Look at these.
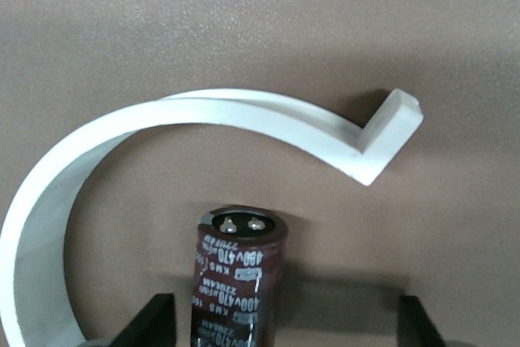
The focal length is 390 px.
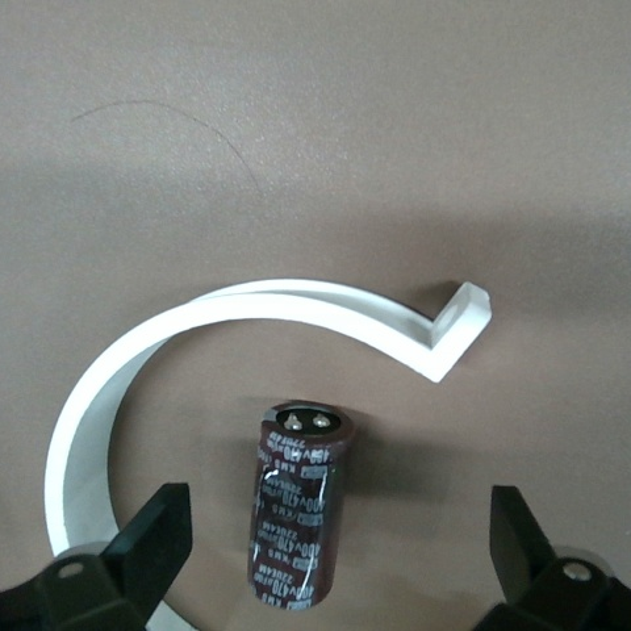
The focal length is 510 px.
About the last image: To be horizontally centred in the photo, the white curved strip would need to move left.
